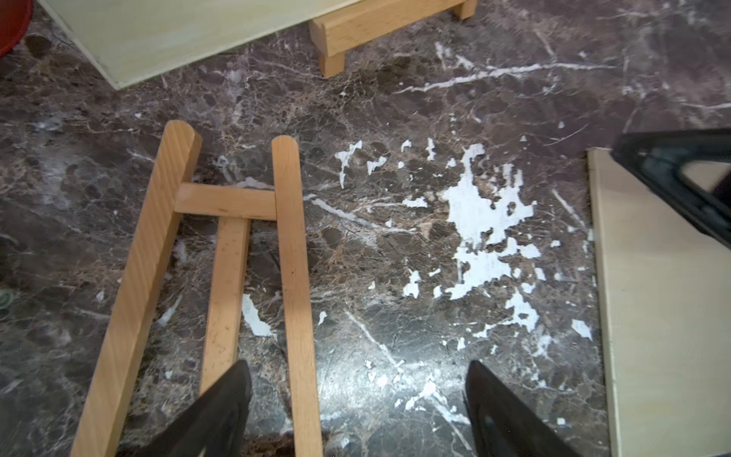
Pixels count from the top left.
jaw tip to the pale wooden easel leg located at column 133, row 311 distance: 15.2cm
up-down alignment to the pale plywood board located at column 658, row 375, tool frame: down 15.5cm
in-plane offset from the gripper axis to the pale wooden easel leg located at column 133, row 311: left 13.8cm and down 2.6cm
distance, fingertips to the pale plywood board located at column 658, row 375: 36.1cm
